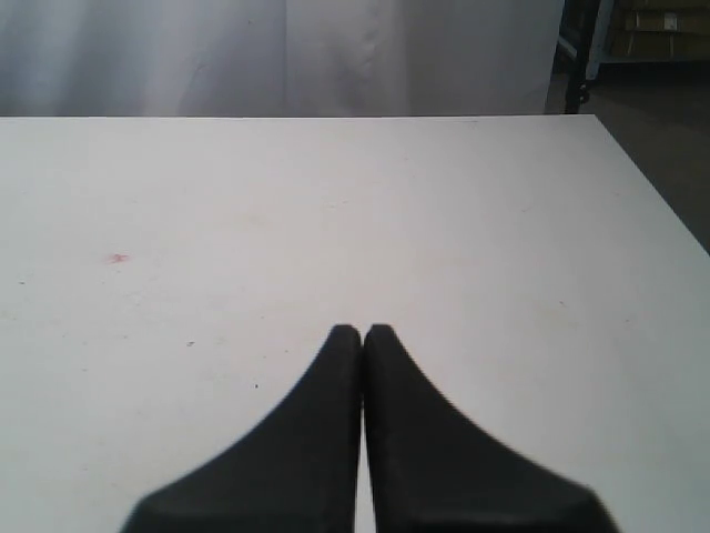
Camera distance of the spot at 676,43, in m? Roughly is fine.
2.54m

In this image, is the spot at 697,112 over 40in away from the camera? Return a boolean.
True

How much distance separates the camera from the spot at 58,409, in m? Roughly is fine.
0.32m

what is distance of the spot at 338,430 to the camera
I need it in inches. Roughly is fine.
3in

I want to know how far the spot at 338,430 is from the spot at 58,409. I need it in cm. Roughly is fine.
31cm

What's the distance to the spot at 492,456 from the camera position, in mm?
66mm

